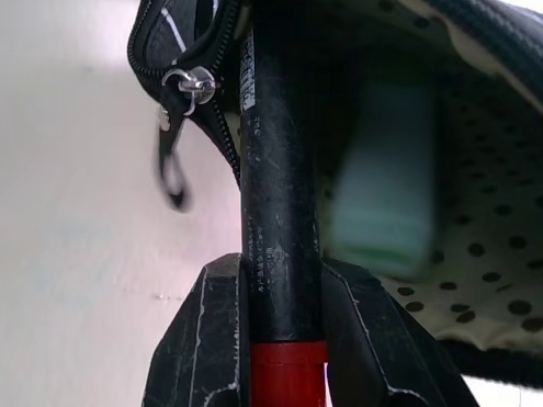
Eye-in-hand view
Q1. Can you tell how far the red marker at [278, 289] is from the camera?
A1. Around 92 mm.

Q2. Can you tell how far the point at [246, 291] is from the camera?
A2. Around 89 mm.

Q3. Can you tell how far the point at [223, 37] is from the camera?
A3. Around 109 mm.

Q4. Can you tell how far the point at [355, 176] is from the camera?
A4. Around 122 mm.

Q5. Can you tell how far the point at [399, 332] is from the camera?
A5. Around 69 mm.

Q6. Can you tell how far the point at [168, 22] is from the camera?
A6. Around 122 mm.

